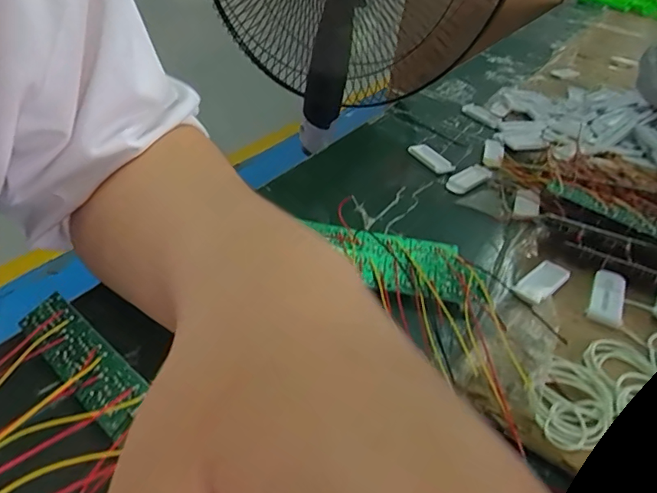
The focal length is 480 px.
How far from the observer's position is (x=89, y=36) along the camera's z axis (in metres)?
0.216

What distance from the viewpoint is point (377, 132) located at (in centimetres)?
55.3

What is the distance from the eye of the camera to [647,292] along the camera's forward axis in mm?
357

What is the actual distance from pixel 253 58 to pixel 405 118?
0.261 m

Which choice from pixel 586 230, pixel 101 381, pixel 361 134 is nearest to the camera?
pixel 101 381

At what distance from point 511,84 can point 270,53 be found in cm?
38.0

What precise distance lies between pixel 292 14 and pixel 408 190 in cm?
27.2

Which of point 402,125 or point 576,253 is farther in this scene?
point 402,125

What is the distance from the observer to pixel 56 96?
0.213 metres

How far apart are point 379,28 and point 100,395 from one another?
636 mm

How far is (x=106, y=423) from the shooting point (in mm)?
222

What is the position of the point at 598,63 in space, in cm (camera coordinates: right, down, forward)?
(49.5, -33.6, 88.1)

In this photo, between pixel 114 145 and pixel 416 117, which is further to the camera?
pixel 416 117

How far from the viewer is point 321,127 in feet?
2.657

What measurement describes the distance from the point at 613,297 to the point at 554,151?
10.32 inches

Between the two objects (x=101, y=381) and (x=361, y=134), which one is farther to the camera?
(x=361, y=134)

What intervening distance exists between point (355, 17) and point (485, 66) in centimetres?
28.2

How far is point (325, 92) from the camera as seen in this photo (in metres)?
0.750

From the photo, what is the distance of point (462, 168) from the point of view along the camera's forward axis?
1.604 feet

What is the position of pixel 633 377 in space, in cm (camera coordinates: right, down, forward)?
(17.5, 7.5, 27.6)

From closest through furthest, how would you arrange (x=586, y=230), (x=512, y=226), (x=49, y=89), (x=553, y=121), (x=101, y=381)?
(x=49, y=89), (x=101, y=381), (x=586, y=230), (x=512, y=226), (x=553, y=121)

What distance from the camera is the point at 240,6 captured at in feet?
2.117

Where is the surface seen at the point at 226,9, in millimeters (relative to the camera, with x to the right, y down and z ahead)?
(-144, -334, 677)
